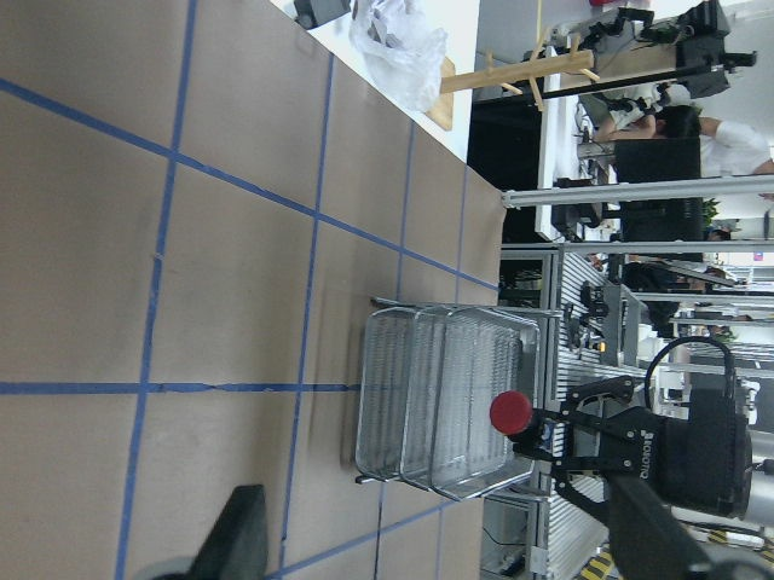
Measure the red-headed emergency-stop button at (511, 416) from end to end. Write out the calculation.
Actual size: about 4.6 cm
Edges: (511, 392), (511, 434)
Size in pixels = 434 - 392 = 42 px
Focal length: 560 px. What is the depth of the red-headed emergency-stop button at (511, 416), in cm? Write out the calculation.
Distance = focal length * actual size / size in pixels = 560 * 4.6 / 42 = 61.3 cm
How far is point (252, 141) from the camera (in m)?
0.675
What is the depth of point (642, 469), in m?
0.499
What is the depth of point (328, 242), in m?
0.804
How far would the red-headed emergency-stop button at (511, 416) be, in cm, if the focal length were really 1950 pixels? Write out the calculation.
Distance = focal length * actual size / size in pixels = 1950 * 4.6 / 42 = 213.6 cm
